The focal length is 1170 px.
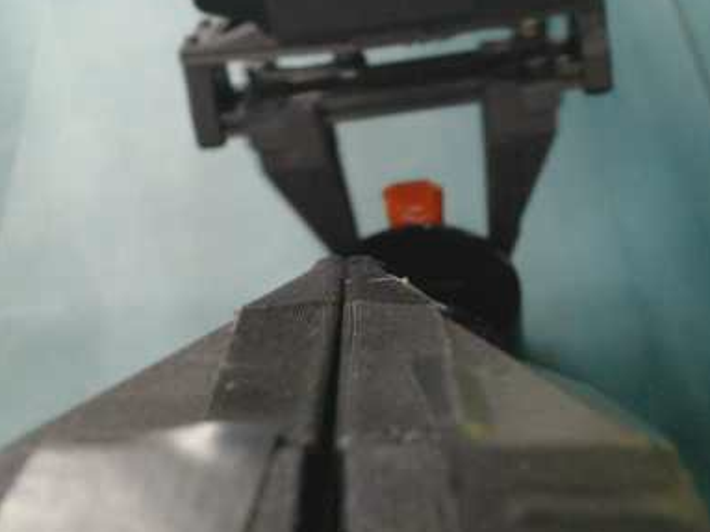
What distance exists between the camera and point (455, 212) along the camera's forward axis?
0.51 metres

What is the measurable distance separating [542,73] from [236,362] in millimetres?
270

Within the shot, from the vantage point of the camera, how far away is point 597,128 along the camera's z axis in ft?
1.76

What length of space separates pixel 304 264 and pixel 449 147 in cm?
9.5

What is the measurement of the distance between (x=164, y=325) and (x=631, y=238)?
19.8 cm

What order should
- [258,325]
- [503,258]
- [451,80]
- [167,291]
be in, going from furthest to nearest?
[167,291]
[503,258]
[451,80]
[258,325]

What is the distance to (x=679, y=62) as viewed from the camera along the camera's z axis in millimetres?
563

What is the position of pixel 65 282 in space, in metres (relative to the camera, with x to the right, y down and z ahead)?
(-0.127, 0.007, 0.514)

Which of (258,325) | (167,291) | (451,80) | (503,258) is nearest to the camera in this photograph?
(258,325)

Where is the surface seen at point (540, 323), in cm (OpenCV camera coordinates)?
(7.3, 2.3, 45.9)

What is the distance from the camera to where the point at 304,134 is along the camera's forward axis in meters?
0.36

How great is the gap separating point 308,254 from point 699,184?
0.17m

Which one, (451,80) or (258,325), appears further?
(451,80)

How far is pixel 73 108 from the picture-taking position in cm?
60.6

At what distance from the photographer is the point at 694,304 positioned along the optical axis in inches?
17.86

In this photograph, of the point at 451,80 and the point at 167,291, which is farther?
the point at 167,291

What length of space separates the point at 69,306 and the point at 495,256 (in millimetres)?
207

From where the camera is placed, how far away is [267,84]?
0.36m

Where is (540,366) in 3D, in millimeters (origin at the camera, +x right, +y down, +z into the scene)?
(71, 38, 443)

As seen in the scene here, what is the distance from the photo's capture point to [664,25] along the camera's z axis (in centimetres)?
58.6

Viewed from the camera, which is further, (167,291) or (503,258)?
(167,291)

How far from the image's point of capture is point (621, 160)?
1.701ft

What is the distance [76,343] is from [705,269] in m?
0.26
